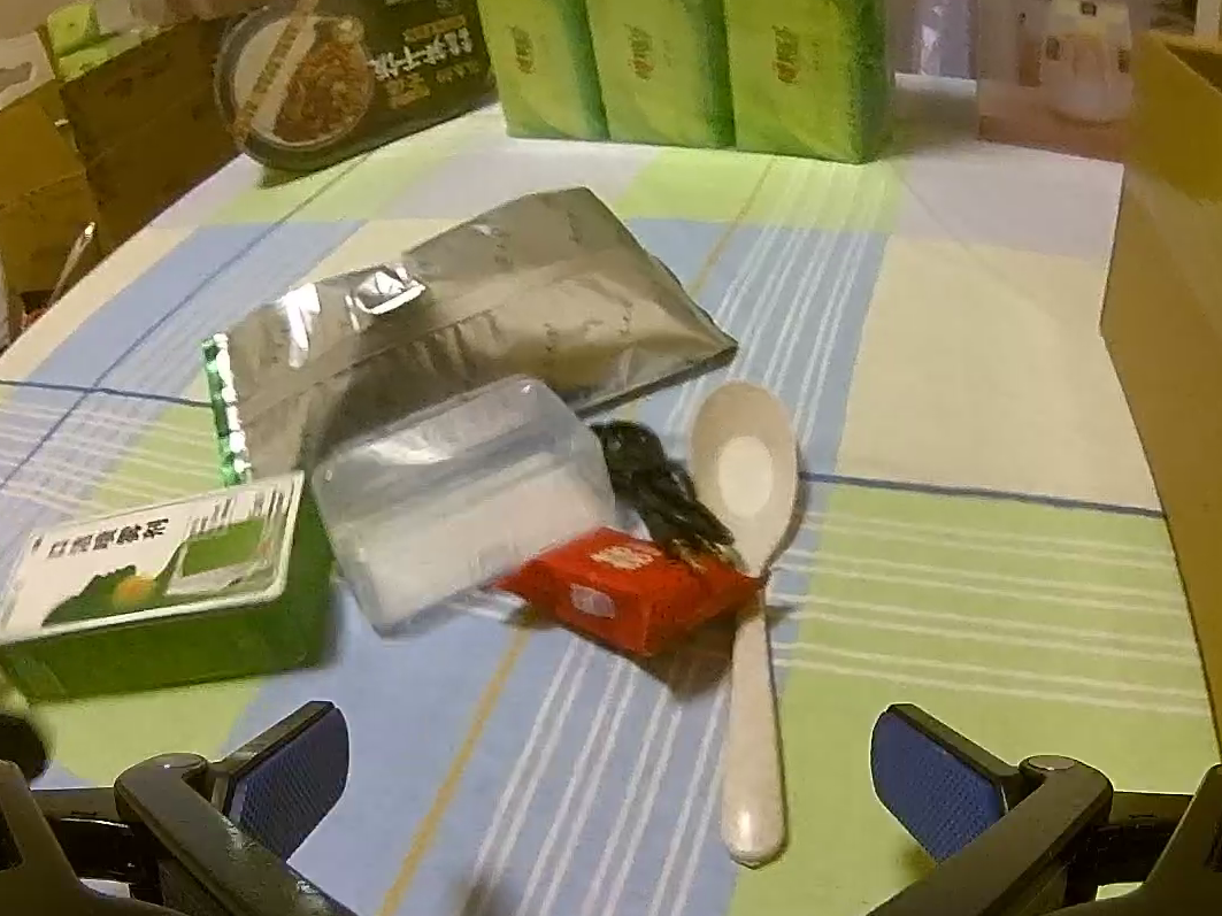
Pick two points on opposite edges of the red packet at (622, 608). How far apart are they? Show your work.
True size ≈ 3.1 cm
Edge pixels: (615, 652), (636, 538)
Size in pixels = √((636 - 615)² + (652 - 538)²) = 116 px
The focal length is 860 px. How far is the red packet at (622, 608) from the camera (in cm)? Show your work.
Distance = focal length × true size / size in pixels = 860 × 3.1 / 116 = 23.0 cm
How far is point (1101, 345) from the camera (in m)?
0.298
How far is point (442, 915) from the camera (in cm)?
17.8
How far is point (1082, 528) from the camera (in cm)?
23.5
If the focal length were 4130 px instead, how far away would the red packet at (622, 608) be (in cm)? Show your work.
Distance = focal length × true size / size in pixels = 4130 × 3.1 / 116 = 110.4 cm
